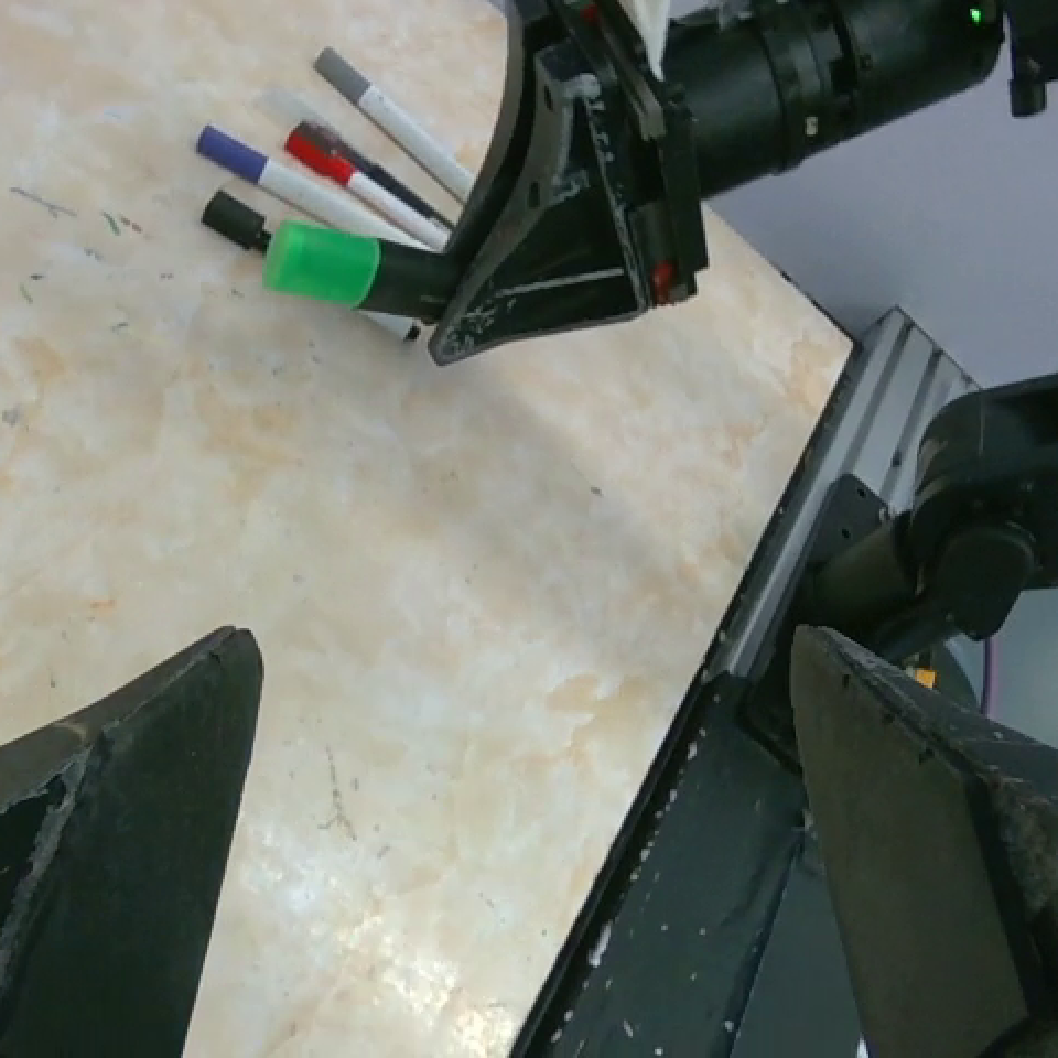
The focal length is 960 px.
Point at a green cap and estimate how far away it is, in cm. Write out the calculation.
Pixel: (318, 263)
Edge pixels: (268, 252), (374, 276)
Size in the image = sqrt((374 - 268)**2 + (276 - 252)**2) = 109 px
Physical size ~ 3.5 cm
Depth = focal length * physical size / size in the image = 960 * 3.5 / 109 = 30.8 cm
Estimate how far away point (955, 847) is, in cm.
9.1
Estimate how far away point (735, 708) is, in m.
0.426
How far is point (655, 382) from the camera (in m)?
0.516
